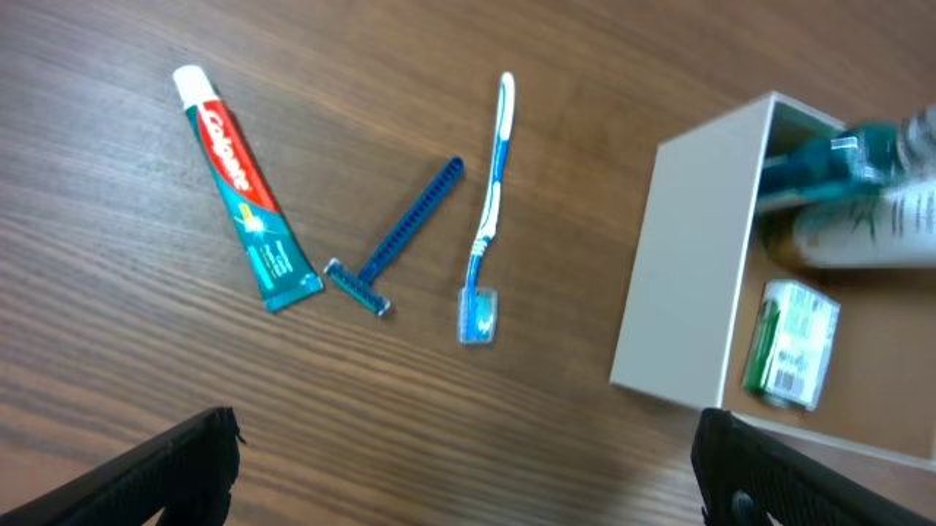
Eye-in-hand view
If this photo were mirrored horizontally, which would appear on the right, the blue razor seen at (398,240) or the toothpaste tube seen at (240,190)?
the toothpaste tube
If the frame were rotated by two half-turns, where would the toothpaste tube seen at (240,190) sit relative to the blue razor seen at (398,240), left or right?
left
